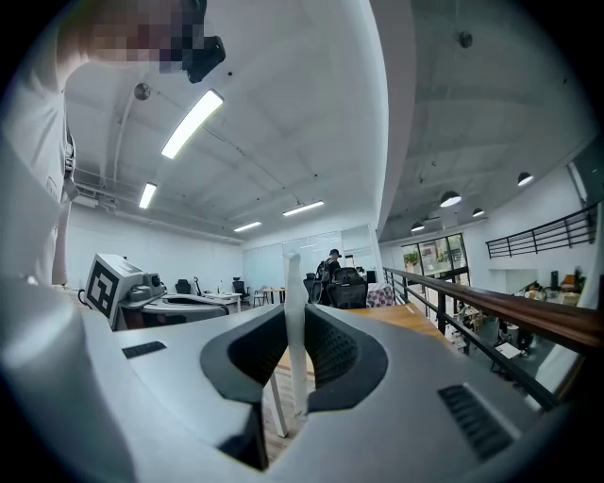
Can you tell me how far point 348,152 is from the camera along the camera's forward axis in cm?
293.7

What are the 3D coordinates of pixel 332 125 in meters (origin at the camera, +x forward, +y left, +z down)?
(2.258, -0.589, -2.125)

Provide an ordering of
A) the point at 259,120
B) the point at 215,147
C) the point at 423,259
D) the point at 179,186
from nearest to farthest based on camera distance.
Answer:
the point at 259,120
the point at 215,147
the point at 179,186
the point at 423,259

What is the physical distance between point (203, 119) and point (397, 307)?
2.818 m

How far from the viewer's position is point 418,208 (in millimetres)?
5323

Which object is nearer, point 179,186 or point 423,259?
point 179,186

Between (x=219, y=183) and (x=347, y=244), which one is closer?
(x=219, y=183)

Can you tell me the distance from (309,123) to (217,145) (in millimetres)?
1889

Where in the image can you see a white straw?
[293, 312]

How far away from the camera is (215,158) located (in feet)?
8.815

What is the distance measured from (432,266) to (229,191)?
885.8cm

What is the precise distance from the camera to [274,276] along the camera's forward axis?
523.7 cm

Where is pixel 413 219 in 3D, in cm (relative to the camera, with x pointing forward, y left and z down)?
(541.9, -504.5, -84.8)

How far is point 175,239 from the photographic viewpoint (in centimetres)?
392.5

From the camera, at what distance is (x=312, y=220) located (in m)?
4.896

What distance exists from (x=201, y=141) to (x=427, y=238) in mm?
8389

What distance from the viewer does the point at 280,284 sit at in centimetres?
506.3

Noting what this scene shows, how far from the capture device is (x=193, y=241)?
4503mm
